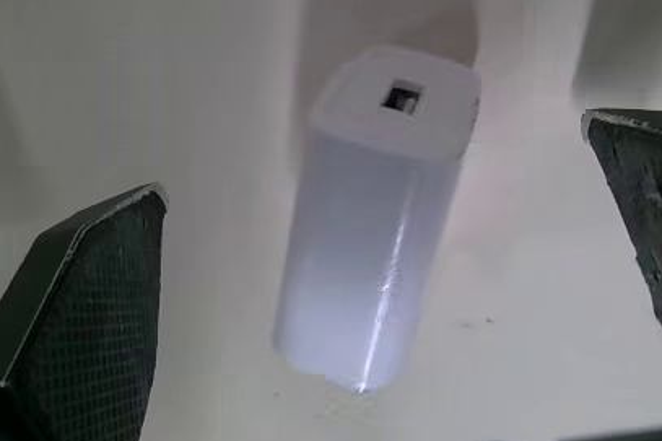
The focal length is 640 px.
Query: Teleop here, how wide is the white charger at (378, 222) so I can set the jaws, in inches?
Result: I'd estimate 0.8 inches.
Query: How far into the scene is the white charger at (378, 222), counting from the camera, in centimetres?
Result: Roughly 9.0 centimetres.
